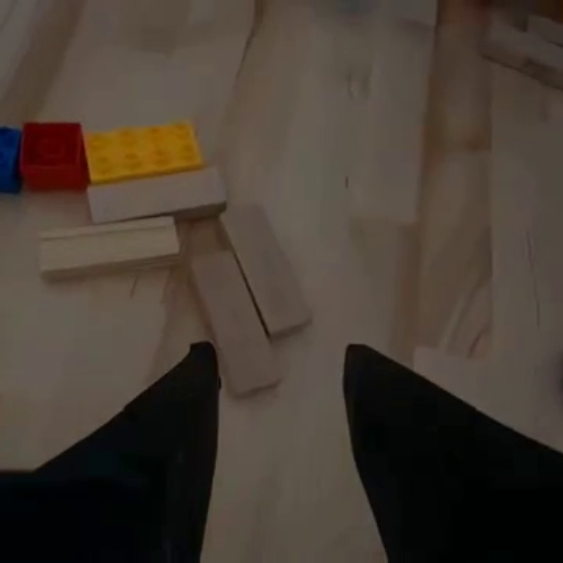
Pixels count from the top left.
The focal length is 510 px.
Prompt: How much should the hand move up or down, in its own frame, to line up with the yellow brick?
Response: up by 2.9 cm

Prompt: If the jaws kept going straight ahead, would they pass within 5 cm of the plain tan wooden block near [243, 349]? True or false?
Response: false

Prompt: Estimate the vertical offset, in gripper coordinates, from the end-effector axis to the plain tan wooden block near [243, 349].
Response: down by 6.2 cm

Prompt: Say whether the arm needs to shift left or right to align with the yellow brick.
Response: left

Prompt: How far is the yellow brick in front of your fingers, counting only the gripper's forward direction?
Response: approximately 20.1 cm

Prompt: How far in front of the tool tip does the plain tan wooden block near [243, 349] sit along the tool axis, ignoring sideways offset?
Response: approximately 13.3 cm

